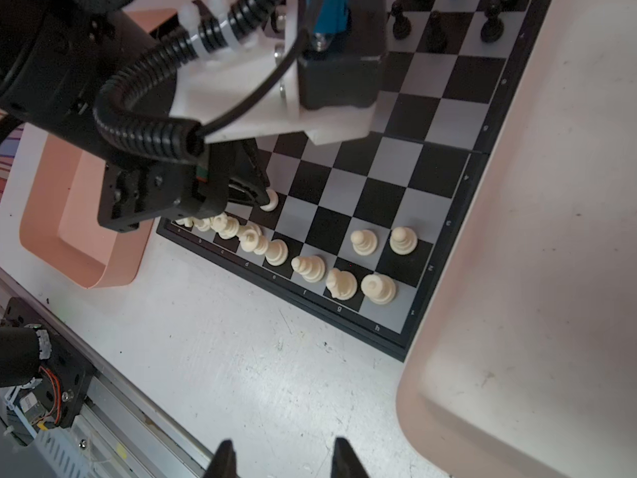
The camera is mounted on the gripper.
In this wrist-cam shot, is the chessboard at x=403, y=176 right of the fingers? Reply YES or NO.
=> YES
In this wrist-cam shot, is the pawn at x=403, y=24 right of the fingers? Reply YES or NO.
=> YES
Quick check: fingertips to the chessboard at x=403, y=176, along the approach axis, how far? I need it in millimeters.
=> 158 millimeters
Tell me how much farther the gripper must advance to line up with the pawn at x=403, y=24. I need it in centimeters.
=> 20.9 centimeters
